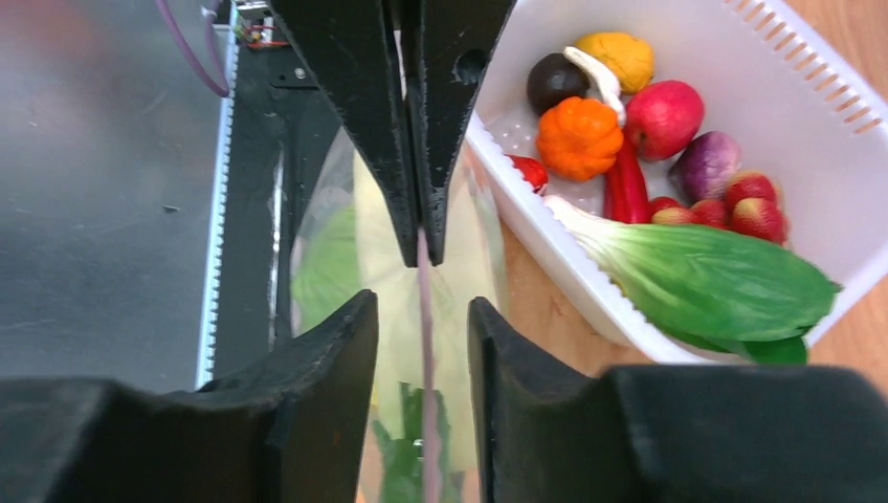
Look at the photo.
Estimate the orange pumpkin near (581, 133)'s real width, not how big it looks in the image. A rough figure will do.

78 millimeters.

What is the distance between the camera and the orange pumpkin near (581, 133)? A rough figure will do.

414 millimeters.

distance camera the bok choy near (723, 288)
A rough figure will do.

303 millimeters.

